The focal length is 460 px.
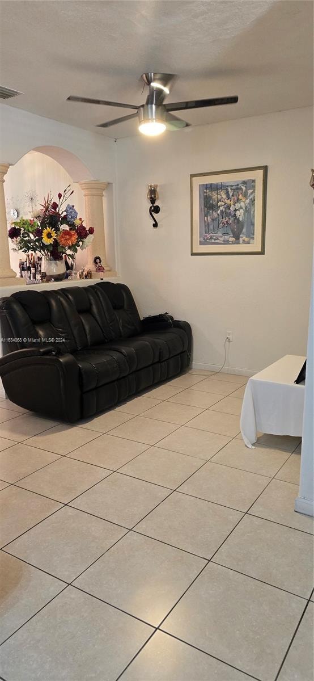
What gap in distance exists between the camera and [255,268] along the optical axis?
15.8 ft

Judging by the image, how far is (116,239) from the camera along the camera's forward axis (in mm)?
5840

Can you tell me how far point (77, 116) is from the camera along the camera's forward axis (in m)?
4.55

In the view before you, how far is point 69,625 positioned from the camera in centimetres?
175

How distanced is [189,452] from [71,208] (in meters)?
2.80

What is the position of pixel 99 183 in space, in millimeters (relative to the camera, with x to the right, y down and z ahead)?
(-676, -1848, 5445)

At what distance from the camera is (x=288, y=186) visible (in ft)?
14.7

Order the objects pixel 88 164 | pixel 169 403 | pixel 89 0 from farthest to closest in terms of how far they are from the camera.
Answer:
pixel 88 164, pixel 169 403, pixel 89 0

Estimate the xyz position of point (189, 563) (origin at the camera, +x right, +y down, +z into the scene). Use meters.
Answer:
(0.15, 1.00, 2.09)

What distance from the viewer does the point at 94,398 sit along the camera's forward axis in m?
3.81

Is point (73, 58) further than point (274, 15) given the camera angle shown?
Yes

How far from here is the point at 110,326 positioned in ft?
16.1

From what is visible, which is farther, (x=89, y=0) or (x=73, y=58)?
(x=73, y=58)

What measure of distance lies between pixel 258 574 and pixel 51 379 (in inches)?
84.7

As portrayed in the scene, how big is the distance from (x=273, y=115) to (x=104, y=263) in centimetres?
248

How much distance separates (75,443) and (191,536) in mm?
1341

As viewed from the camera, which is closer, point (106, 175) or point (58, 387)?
point (58, 387)

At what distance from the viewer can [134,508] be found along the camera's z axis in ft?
8.28

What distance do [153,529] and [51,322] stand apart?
2.47 metres

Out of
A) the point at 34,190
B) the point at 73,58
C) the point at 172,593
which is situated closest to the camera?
the point at 172,593

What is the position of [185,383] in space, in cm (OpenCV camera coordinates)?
(29, 45, 487)

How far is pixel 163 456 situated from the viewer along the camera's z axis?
124 inches

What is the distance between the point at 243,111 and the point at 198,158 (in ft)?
2.42
